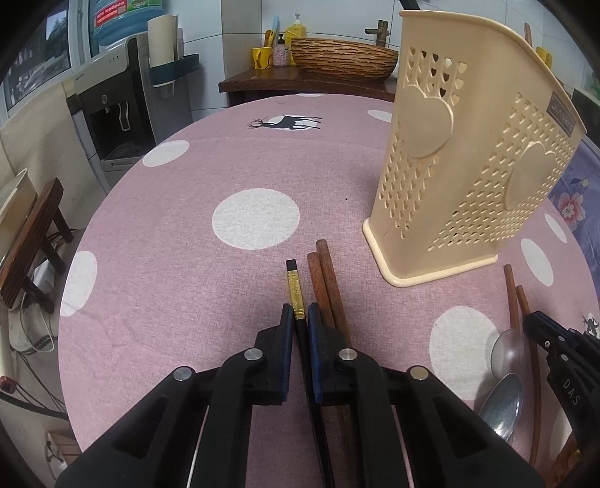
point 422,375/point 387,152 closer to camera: point 422,375
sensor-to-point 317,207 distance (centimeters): 18.7
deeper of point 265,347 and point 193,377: point 265,347
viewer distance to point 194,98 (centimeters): 66.4
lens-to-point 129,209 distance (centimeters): 18.4
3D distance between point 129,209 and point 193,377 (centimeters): 20.3
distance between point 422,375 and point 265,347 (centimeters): 6.0
